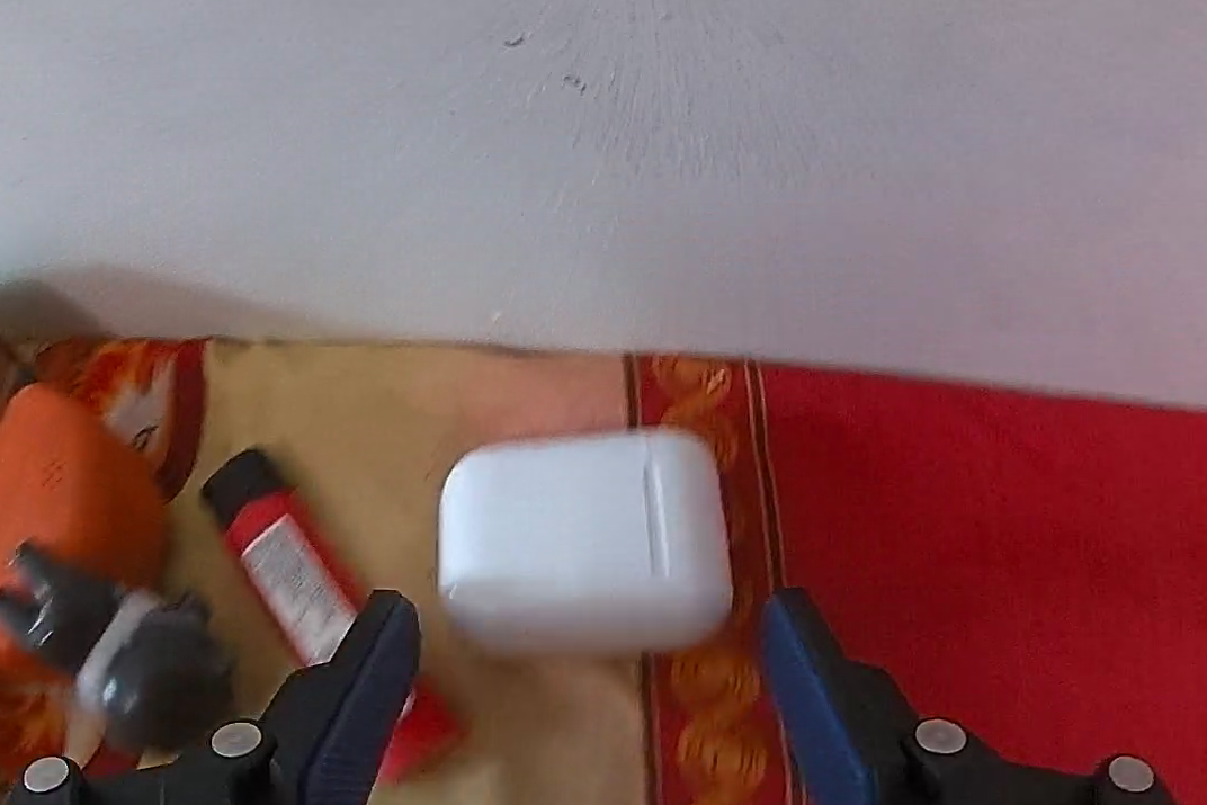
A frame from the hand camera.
The white earbud case near column 581, row 539 is roughly 0.055 metres across.
The straight-line distance between the orange pouch near column 46, row 534 and the red tube near column 322, row 601 is 0.064 metres.
In camera coordinates, the white earbud case near column 581, row 539 has a depth of 0.125 metres.
